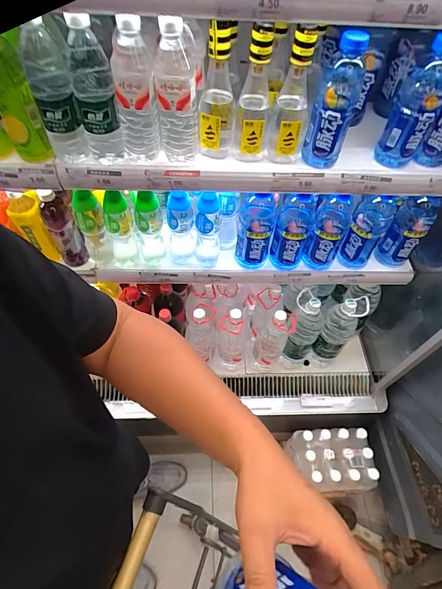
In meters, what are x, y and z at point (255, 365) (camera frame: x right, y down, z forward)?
(0.116, 0.242, 1.155)

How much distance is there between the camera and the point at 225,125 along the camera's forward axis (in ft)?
2.175

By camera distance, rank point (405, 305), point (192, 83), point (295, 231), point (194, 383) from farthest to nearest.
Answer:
1. point (405, 305)
2. point (295, 231)
3. point (192, 83)
4. point (194, 383)

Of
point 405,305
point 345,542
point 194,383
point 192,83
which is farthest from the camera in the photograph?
point 405,305

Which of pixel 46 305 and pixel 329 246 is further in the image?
pixel 329 246

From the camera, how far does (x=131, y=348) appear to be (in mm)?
394

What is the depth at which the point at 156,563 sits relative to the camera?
4.010 ft

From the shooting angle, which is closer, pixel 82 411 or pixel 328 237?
pixel 82 411

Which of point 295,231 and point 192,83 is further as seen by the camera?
point 295,231

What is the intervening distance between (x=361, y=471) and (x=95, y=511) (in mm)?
952

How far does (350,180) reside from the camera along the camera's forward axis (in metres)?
0.668

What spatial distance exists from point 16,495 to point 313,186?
64.0cm

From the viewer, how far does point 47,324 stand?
0.304 meters

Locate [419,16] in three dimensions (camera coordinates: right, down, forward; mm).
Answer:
(261, -366, 448)

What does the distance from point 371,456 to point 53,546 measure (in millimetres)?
1065

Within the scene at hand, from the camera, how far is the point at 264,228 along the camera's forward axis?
78.6 centimetres

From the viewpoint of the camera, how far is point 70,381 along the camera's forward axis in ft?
1.142

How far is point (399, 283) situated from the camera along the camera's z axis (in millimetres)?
956

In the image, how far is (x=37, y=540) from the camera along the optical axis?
0.948 feet

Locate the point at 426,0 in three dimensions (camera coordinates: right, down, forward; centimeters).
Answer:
(26.4, -37.8, 43.6)

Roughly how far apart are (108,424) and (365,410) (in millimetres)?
952

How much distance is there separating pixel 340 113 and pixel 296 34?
0.456ft

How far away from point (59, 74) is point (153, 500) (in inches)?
26.70
